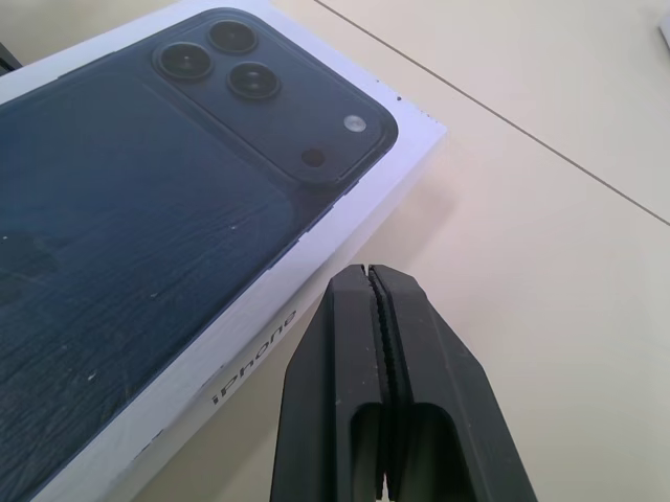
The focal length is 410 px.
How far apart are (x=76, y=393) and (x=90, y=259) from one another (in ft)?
0.09

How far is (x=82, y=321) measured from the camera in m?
0.08

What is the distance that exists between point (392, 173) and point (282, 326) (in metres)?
0.05

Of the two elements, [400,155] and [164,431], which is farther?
[400,155]

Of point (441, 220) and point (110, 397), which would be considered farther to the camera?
point (441, 220)

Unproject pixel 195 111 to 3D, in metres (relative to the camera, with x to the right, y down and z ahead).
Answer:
(-0.038, -0.040, 0.117)

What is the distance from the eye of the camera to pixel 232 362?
9.1cm

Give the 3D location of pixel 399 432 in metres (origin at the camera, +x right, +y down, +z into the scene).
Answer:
(0.010, 0.027, 0.062)

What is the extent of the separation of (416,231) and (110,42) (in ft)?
0.40

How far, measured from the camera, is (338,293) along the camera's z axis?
80mm

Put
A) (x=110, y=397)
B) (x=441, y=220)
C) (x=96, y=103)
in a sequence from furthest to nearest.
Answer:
(x=441, y=220) → (x=96, y=103) → (x=110, y=397)

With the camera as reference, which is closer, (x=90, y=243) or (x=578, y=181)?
(x=90, y=243)

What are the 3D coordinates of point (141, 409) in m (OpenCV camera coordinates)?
(-0.037, 0.031, 0.080)

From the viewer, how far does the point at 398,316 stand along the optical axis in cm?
7.2

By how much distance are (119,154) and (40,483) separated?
0.07 metres

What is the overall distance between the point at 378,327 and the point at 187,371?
4.1cm

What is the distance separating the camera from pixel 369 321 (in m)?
0.07

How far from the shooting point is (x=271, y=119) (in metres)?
0.12

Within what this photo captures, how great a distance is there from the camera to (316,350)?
0.07m

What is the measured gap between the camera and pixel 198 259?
0.315 ft

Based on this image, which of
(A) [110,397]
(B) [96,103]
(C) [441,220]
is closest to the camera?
(A) [110,397]

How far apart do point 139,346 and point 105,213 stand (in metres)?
0.03

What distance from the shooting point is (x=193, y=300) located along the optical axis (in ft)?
0.30
